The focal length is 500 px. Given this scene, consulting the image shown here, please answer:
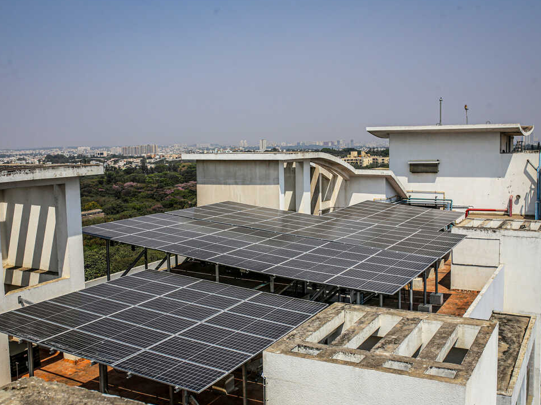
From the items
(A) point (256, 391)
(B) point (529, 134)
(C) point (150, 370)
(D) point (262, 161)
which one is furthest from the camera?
(B) point (529, 134)

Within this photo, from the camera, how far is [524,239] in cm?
2328

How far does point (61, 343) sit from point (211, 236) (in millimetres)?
8712

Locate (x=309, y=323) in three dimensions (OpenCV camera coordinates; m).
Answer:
(0.95, 2.91, 11.99)

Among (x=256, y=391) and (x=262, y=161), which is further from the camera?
(x=262, y=161)

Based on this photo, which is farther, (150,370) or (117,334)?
(117,334)

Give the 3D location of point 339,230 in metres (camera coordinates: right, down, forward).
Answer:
(3.03, 1.22, 21.95)

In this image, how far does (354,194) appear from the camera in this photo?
3917cm

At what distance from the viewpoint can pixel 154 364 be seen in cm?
1009

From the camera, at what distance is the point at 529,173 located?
3668 centimetres

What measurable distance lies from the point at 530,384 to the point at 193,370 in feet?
64.1

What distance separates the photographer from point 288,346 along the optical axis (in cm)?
1057

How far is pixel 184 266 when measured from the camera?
22.0m

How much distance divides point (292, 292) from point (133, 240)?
20.4 feet

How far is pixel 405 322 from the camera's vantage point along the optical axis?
12069 mm

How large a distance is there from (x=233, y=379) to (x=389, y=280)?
5.23 m

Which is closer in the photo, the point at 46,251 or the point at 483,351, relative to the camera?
the point at 483,351

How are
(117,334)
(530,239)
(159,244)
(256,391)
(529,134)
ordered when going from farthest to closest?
(529,134)
(530,239)
(159,244)
(256,391)
(117,334)

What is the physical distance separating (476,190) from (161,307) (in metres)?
31.9

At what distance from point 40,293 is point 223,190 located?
14.8 meters

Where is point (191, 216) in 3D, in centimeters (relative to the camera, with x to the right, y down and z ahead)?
(-370, 64, 2345)

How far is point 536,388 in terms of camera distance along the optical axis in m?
23.6

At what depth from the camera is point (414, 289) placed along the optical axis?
24.1m
